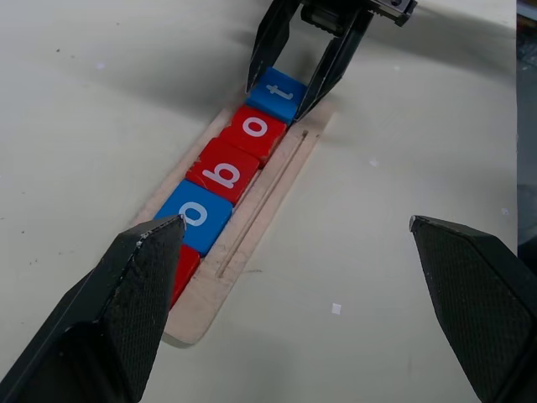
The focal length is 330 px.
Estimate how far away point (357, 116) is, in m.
0.22
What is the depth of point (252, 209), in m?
0.18
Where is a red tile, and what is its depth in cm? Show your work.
Location: (224, 170)
Endpoints: (199, 156), (248, 184)
Size in the image = √((248 − 199)² + (184 − 156)²) = 56 px
Actual size ≈ 3.2 cm
Distance from the camera = focal length × actual size ÷ size in the image = 330 × 3.2 ÷ 56 = 18.9 cm
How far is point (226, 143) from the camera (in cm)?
19.2
